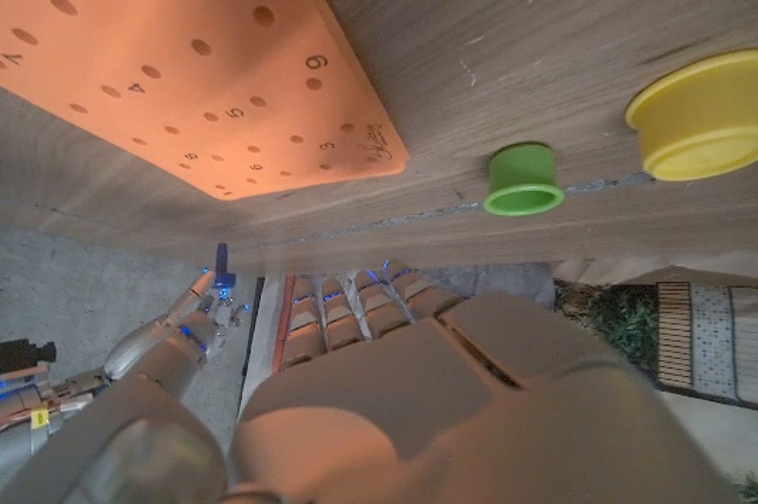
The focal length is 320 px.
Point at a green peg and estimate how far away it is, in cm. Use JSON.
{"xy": [520, 181], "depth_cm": 20.5}
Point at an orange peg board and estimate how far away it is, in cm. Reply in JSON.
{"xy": [175, 98], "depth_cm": 19.0}
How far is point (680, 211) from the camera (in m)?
0.289
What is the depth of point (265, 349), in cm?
88.6
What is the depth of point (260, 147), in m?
0.233
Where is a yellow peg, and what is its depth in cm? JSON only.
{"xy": [703, 113], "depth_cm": 14.4}
